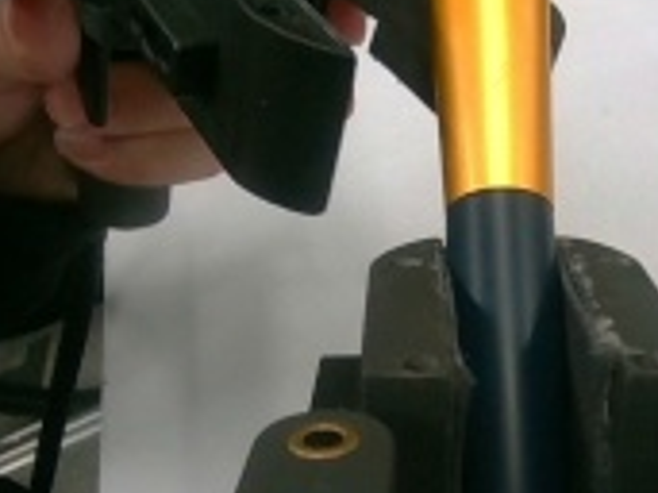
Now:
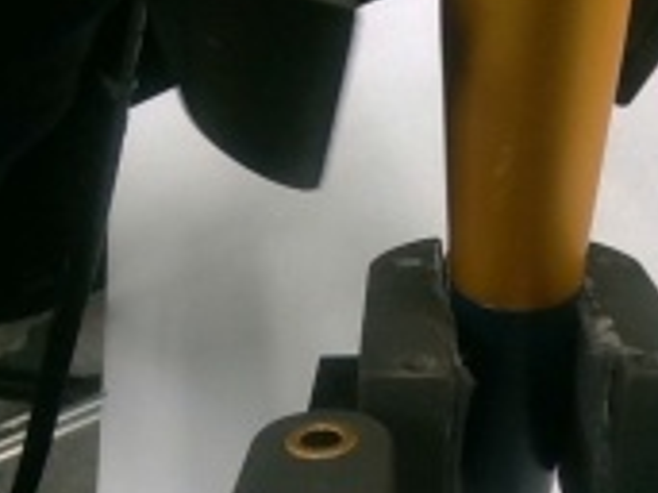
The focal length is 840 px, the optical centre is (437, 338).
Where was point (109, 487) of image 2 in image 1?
[112, 460]
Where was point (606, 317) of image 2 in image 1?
on the gripper
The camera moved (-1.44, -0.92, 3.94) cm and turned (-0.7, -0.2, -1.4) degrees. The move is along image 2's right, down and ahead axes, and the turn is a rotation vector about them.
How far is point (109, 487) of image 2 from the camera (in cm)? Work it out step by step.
Match in image 1: (112, 460)
Lens distortion: small
With the camera's turn undone = (112, 460) rotated by (0.7, 0.2, 1.4) degrees = (113, 441)
Parallax in y = 441 − 487 = -46 px
Pixels from centre = 441 − 338 = 103 px
Depth = (focal length × move down − pixels from centre × move ahead) / parallax = (840 × (-0.92) − 103 × 3.94) / (-46) = (-772.8 − 405.82) / (-46) = -1178.62 / (-46) = 25.6 cm
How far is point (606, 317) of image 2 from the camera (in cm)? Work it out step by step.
Match in image 1: it moves with the camera, so can't triangulate
Estimated depth ≈ 8.8 cm
